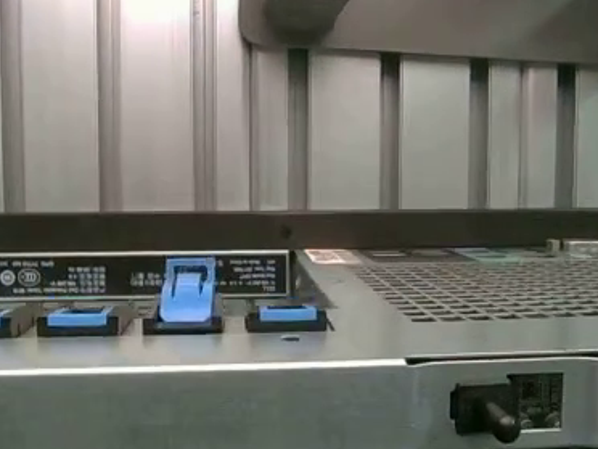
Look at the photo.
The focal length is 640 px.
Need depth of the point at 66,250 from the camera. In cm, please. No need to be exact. 25
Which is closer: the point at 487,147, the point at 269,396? point at 269,396
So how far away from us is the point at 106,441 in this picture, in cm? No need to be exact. 10
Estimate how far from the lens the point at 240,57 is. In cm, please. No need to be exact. 26
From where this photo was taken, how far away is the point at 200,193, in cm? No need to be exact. 27
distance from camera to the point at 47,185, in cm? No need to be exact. 26
